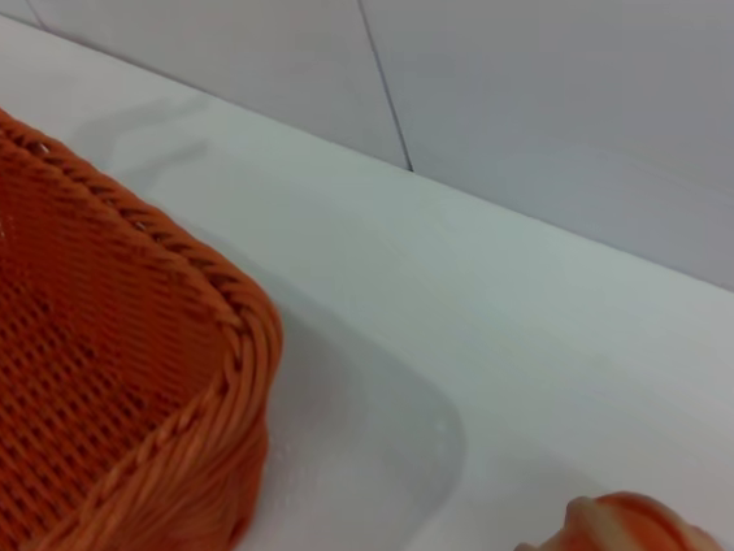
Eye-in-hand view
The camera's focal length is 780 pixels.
The range from the camera to the spot at pixel (317, 539) is 0.265 metres.
The spot at pixel (246, 18) and the spot at pixel (83, 281) sit about 0.169 metres from each other.
Relative to the camera, the spot at pixel (246, 18) sits at a depth of 0.409 metres.
From where the picture was taken, the spot at pixel (656, 419) is about 0.262 metres away.
